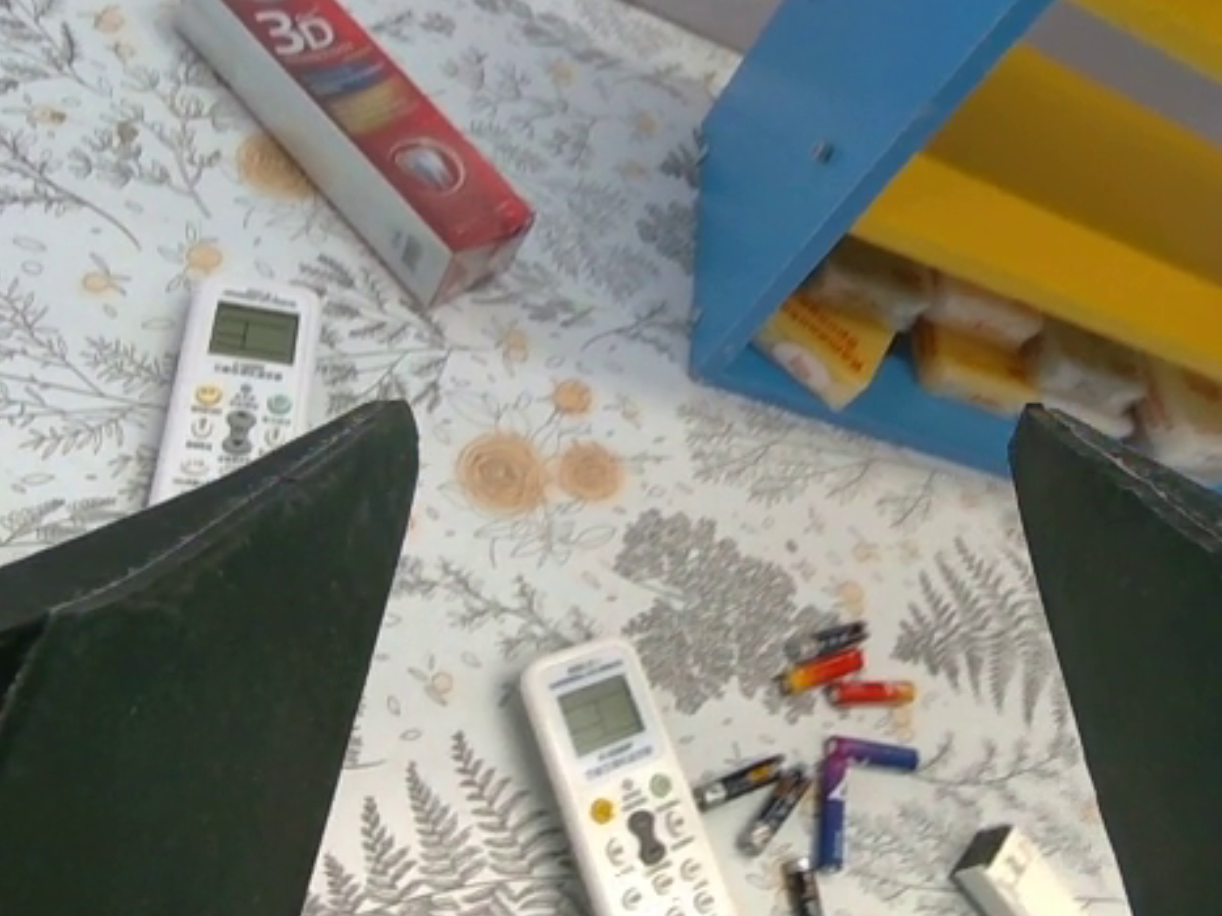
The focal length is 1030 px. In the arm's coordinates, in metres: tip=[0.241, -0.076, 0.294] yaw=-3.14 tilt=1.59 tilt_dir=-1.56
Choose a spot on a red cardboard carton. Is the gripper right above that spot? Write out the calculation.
Red cardboard carton: at (317, 82)
Going straight down, the gripper lands at: (303, 847)
Error right in the image ~ -0.085 m
Error up in the image ~ 0.300 m
Image right, in the arm's axes = (cos(yaw), sin(yaw)) = (cos(-3.14), sin(-3.14)) = (-1.000, -0.002)
Image up, in the arm's axes = (-sin(yaw), cos(yaw)) = (0.002, -1.000)
Move = error right * image right + error up * image up = -0.085 * (-1.000, -0.002) + 0.300 * (0.002, -1.000) = (0.086, -0.300) m
Target = tip + move = (0.241, -0.076) + (0.086, -0.300) = (0.327, -0.376) m
Length of the move = sqrt(0.086**2 + (-0.300)**2) = 0.312 m
Lined up (within 0.02 m)? 0.312 >= 0.02, so no
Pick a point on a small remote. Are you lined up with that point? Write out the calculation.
Small remote: at (249, 338)
Going straight down, the gripper lands at: (303, 847)
Error right in the image ~ -0.072 m
Error up in the image ~ 0.168 m
Image right, in the arm's axes = (cos(yaw), sin(yaw)) = (cos(-3.14), sin(-3.14)) = (-1.000, -0.002)
Image up, in the arm's axes = (-sin(yaw), cos(yaw)) = (0.002, -1.000)
Move = error right * image right + error up * image up = -0.072 * (-1.000, -0.002) + 0.168 * (0.002, -1.000) = (0.072, -0.168) m
Target = tip + move = (0.241, -0.076) + (0.072, -0.168) = (0.313, -0.244) m
Length of the move = sqrt(0.072**2 + (-0.168)**2) = 0.183 m
Lined up (within 0.02 m)? 0.183 >= 0.02, so no
